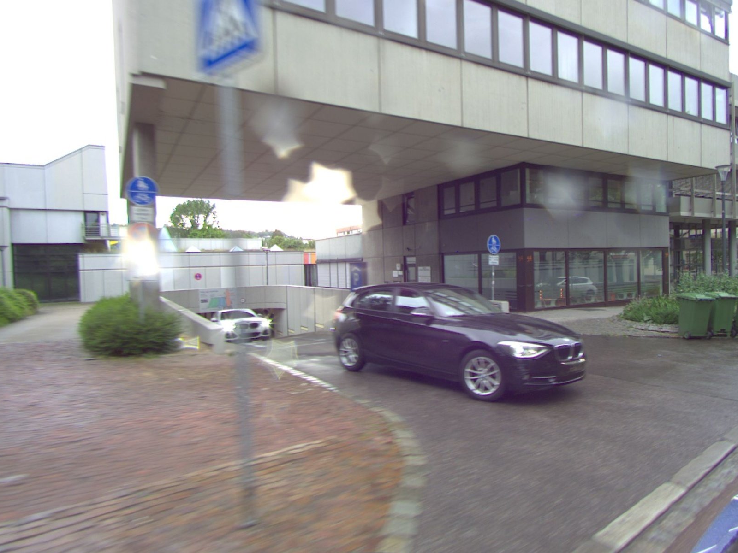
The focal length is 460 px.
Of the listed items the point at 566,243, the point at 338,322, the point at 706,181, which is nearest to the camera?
the point at 338,322

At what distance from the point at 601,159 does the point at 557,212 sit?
2.38 m

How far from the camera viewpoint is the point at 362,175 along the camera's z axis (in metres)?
18.6

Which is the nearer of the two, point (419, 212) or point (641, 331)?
point (641, 331)

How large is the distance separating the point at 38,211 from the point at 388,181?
3151 centimetres

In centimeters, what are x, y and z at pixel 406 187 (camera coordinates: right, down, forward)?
(180, -413, 2196)

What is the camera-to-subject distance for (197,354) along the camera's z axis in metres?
9.64

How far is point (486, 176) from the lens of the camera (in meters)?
18.1

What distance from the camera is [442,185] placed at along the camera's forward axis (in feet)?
67.6

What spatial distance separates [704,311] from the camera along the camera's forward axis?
1083 cm

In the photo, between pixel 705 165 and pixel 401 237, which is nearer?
pixel 705 165

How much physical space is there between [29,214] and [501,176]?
118 feet

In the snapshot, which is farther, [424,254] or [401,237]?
[401,237]

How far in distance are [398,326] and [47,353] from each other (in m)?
7.57

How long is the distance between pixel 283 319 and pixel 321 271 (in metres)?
4.22

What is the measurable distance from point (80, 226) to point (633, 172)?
125ft

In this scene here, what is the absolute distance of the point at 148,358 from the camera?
359 inches

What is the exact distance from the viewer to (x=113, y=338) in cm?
932

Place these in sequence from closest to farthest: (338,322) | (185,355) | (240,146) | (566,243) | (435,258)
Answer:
(240,146) < (338,322) < (185,355) < (566,243) < (435,258)

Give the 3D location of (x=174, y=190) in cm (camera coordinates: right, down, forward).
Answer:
(-881, -378, 2100)

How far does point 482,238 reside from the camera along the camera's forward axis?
1855cm

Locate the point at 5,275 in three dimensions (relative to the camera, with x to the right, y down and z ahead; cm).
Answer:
(-2217, -5, 2858)

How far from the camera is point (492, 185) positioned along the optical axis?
20.8 m
